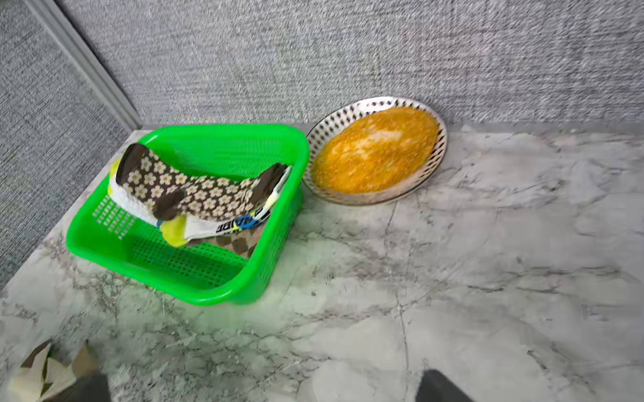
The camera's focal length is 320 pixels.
Comparing the point at (25,14) and the point at (188,358), the smaller distance from the camera belongs to the point at (188,358).
